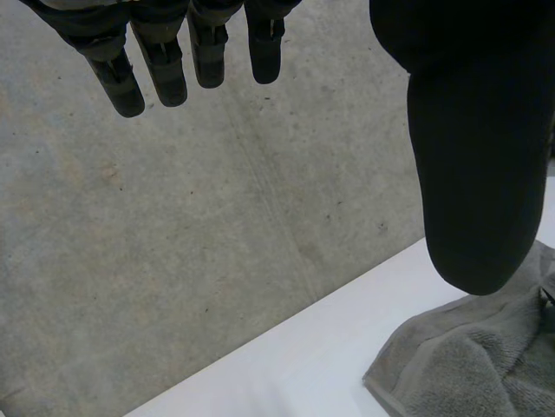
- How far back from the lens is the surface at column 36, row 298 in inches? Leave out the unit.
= 22.6
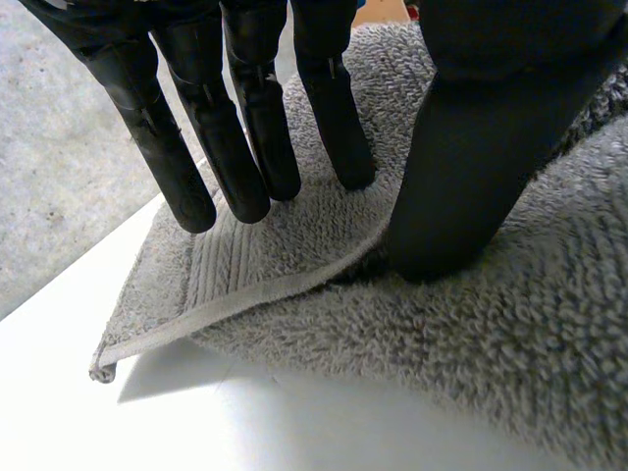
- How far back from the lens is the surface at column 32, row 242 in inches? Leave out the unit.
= 22.3
